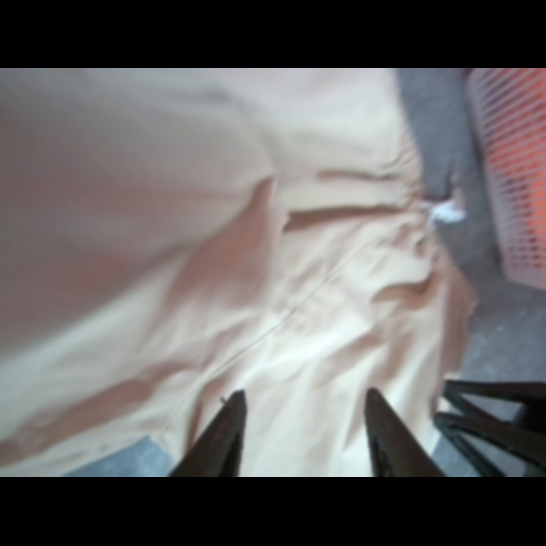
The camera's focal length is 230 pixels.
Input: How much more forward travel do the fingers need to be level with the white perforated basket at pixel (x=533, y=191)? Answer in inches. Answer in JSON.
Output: {"value_in": 9}
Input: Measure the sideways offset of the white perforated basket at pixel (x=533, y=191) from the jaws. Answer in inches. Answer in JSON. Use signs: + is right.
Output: {"right_in": 11}
